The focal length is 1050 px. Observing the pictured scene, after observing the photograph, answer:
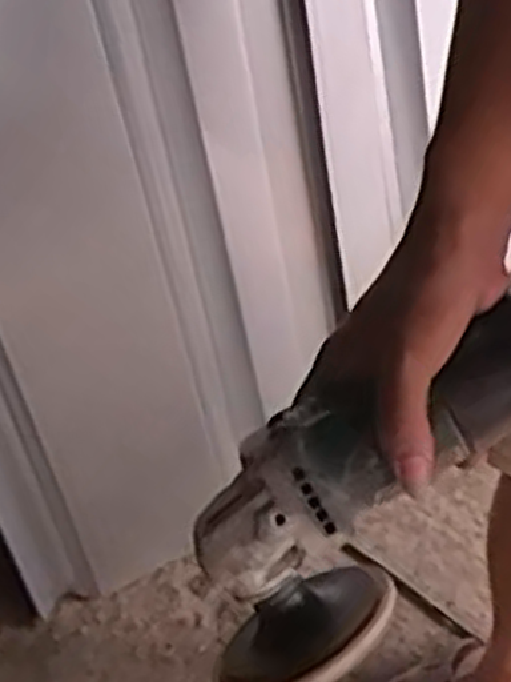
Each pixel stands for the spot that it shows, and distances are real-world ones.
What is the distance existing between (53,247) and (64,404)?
0.706ft

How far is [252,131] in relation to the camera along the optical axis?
1084mm

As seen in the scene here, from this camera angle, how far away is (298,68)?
1029mm

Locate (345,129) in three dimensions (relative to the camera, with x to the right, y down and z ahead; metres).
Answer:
(0.095, -0.222, 1.099)

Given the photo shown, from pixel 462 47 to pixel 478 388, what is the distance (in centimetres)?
16.8

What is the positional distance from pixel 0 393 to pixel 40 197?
238 mm

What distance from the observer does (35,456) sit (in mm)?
1311

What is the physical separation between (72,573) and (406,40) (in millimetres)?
795

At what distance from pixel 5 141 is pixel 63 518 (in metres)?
0.530

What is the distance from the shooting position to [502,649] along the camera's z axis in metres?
1.097

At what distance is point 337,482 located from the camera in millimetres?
517

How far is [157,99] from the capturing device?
1.037m

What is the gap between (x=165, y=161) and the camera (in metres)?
1.072

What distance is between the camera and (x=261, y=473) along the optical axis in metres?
0.514

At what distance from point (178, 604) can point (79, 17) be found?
70.0cm

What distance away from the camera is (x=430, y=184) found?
0.514 m

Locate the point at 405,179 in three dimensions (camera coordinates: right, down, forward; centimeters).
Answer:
(16.9, -18.3, 117.5)

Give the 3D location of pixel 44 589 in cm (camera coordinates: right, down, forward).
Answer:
(-26.4, 31.3, 136.7)
